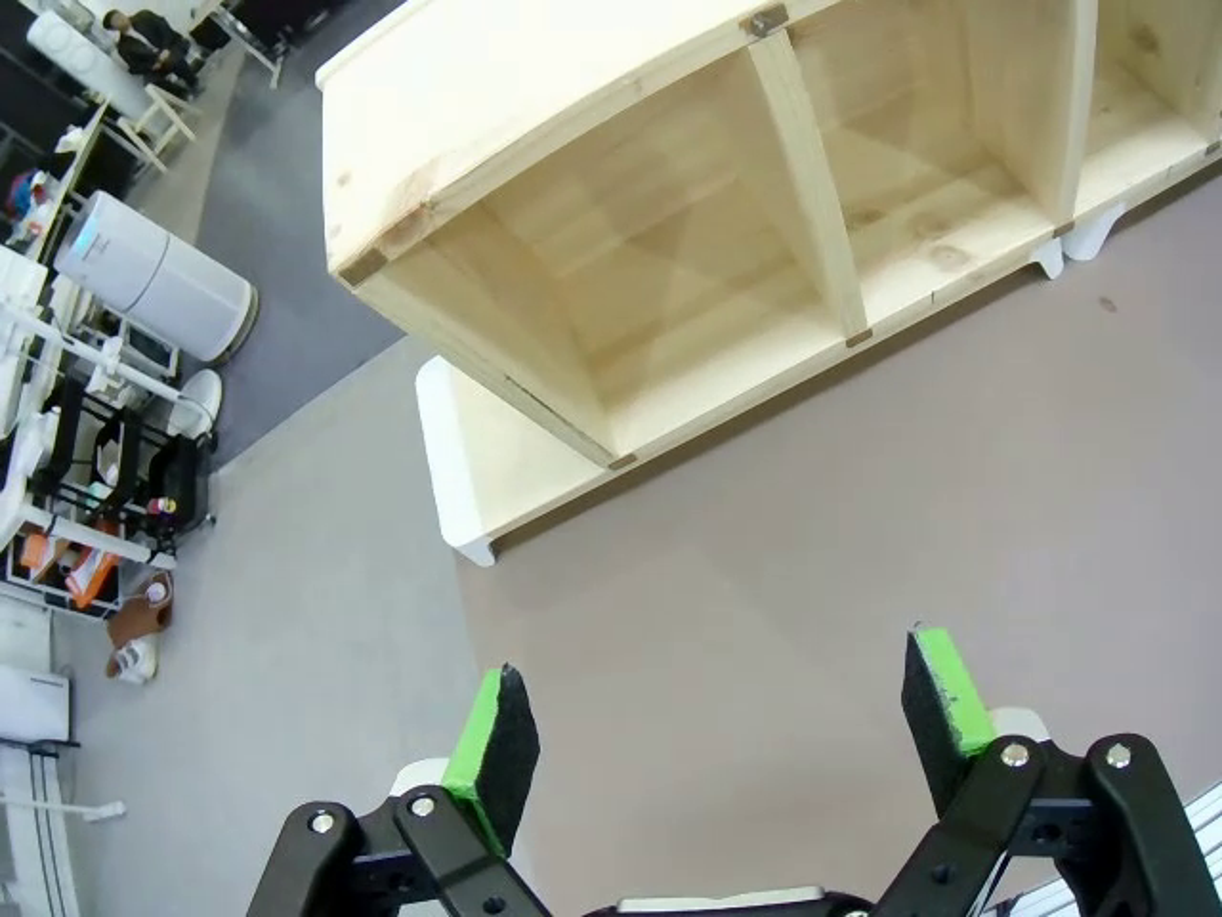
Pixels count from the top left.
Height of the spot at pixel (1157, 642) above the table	0.0 centimetres
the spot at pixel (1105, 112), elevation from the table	6.8 centimetres
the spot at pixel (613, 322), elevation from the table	7.0 centimetres
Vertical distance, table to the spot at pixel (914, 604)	0.0 centimetres
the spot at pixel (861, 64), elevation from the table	12.4 centimetres
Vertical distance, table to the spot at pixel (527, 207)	15.7 centimetres
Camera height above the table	49.4 centimetres
